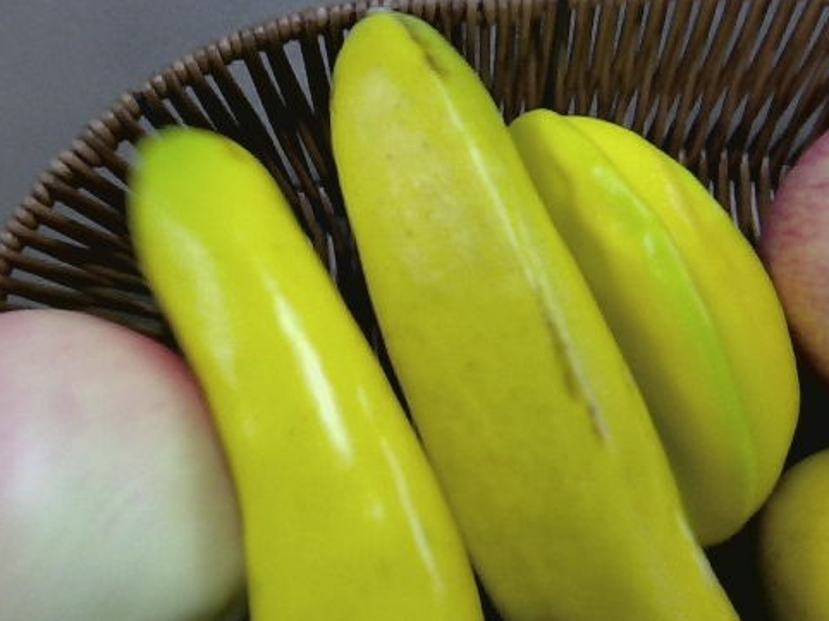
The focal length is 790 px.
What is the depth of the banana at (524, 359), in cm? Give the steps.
Physical size ≈ 3.3 cm
Edge pixels: (411, 410), (606, 323)
Size in the image = √((606 - 411)² + (410 - 323)²) = 214 px
Distance = focal length · physical size / size in the image = 790 · 3.3 / 214 = 12.2 cm
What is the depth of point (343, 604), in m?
0.11
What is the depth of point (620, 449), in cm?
11.4
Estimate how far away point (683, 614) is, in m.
0.11
